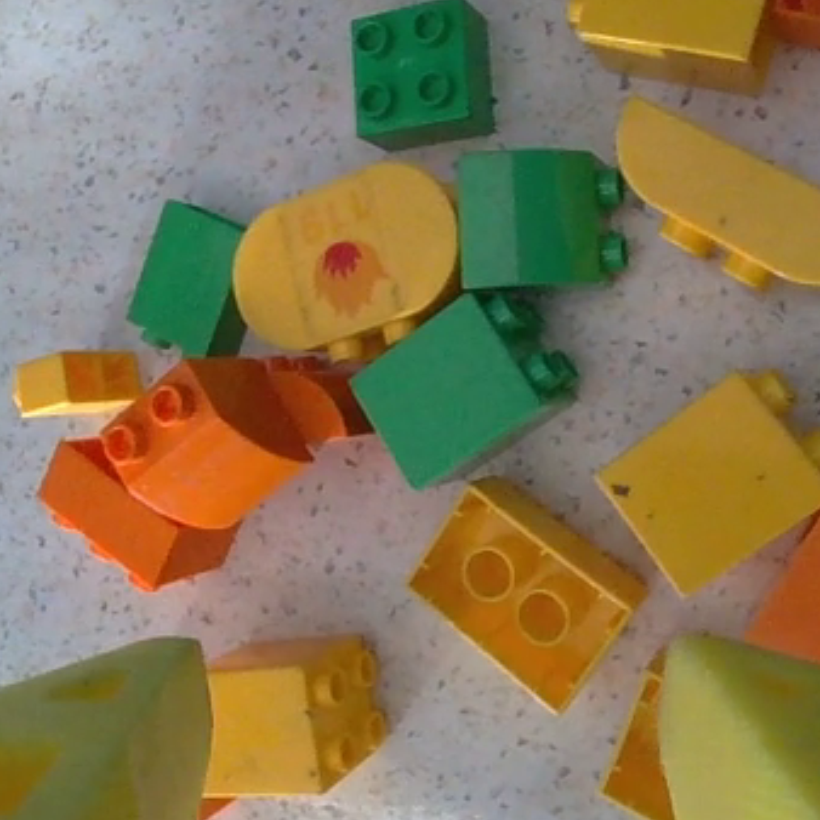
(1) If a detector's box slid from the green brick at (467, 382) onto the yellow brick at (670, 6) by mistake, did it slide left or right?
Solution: right
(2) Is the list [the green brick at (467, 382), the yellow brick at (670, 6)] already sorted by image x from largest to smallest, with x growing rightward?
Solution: no
